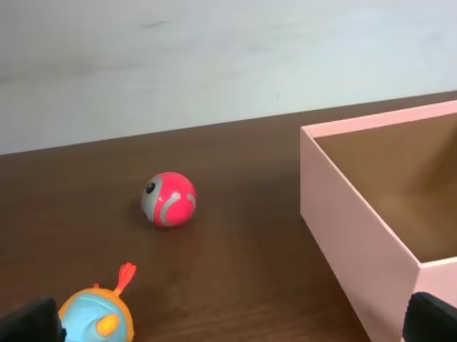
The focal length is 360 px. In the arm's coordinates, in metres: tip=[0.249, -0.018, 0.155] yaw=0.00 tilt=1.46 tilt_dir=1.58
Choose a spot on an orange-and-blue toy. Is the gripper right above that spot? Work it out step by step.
Orange-and-blue toy: at (96, 317)
Where the gripper would land: below the image
Error right in the image ≈ -0.109 m
Error up in the image ≈ 0.098 m
Image right, in the arm's axes = (cos(yaw), sin(yaw)) = (cos(0.00), sin(0.00)) = (1.000, 0.000)
Image up, in the arm's axes = (-sin(yaw), cos(yaw)) = (0.000, 1.000)
Move = error right × image right + error up × image up = -0.109 × (1.000, 0.000) + 0.098 × (0.000, 1.000) = (-0.109, 0.098) m
New position = tip + move = (0.249, -0.018) + (-0.109, 0.098) = (0.140, 0.080) m
Length of the move = √((-0.109)² + 0.098²) = 0.147 m
Lined up (within 0.02 m)? 0.147 ≥ 0.02, so no
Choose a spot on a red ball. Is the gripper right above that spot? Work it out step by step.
Red ball: at (170, 191)
Where the gripper would land: below the image
Error right in the image ≈ -0.082 m
Error up in the image ≈ 0.253 m
Image right, in the arm's axes = (cos(yaw), sin(yaw)) = (cos(0.00), sin(0.00)) = (1.000, 0.000)
Image up, in the arm's axes = (-sin(yaw), cos(yaw)) = (0.000, 1.000)
Move = error right × image right + error up × image up = -0.082 × (1.000, 0.000) + 0.253 × (0.000, 1.000) = (-0.082, 0.253) m
New position = tip + move = (0.249, -0.018) + (-0.082, 0.253) = (0.167, 0.235) m
Length of the move = √((-0.082)² + 0.253²) = 0.266 m
Lined up (within 0.02 m)? 0.266 ≥ 0.02, so no
